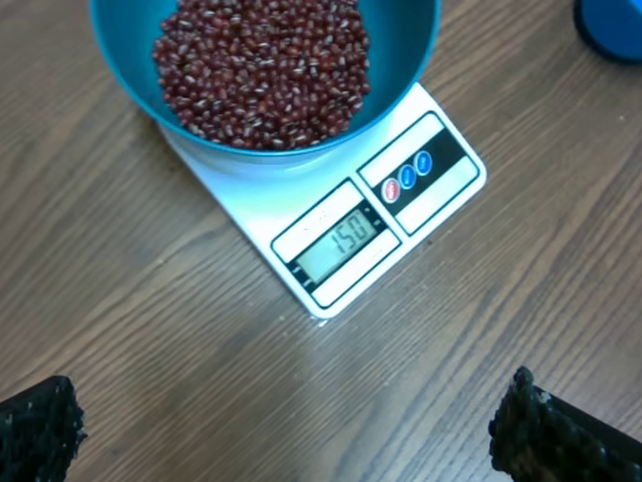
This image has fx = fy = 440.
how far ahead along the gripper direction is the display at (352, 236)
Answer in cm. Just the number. 18.6
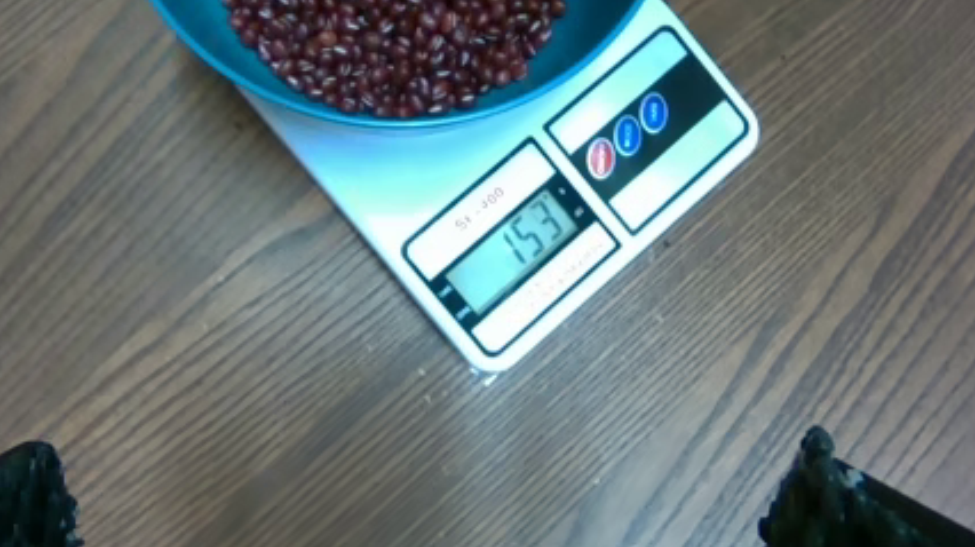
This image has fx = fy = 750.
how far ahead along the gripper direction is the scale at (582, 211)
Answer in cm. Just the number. 19.1
